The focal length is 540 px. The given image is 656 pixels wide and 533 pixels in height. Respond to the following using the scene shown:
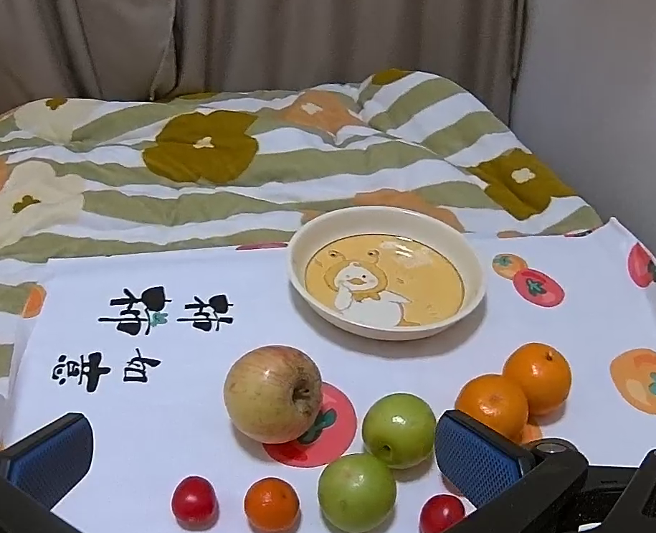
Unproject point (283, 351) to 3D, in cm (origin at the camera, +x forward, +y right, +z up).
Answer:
(37.5, -3.1, -6.0)

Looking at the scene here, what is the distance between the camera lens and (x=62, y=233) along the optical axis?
2.938 feet

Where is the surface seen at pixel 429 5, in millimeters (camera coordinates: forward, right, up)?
(1462, 325, 786)

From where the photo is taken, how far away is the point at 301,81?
1.528m

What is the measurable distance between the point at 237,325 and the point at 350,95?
3.656 ft

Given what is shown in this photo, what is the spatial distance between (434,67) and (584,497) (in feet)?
5.463

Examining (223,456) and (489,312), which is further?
(489,312)

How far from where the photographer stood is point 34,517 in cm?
6.5

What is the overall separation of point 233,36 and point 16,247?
86.4cm

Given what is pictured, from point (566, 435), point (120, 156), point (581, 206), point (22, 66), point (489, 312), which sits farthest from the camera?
point (22, 66)

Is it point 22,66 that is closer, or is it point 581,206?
point 581,206

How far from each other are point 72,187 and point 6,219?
15.5 centimetres

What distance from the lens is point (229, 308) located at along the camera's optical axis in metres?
0.508

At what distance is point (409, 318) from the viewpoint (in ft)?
1.635

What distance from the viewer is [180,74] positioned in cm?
136.4

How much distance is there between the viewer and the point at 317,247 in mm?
572

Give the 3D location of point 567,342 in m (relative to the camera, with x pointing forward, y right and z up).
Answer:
(0.491, 0.240, -0.072)

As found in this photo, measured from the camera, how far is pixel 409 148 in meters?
1.096

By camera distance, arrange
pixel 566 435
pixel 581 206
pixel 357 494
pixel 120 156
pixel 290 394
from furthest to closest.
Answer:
pixel 120 156 → pixel 581 206 → pixel 566 435 → pixel 290 394 → pixel 357 494

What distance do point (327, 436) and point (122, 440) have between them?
0.160 m

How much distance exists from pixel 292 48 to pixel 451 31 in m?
0.490

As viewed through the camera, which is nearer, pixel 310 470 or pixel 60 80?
pixel 310 470

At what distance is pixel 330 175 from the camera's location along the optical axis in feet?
3.431
